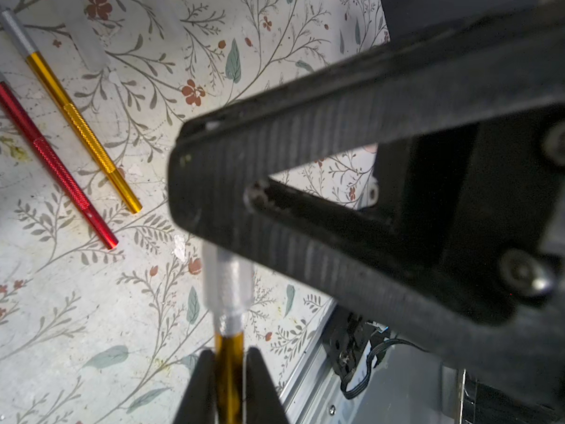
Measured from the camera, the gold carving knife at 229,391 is 3.4 inches away.
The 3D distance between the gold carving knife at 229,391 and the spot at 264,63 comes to 9.8 inches.
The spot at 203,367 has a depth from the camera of 3.3 inches.
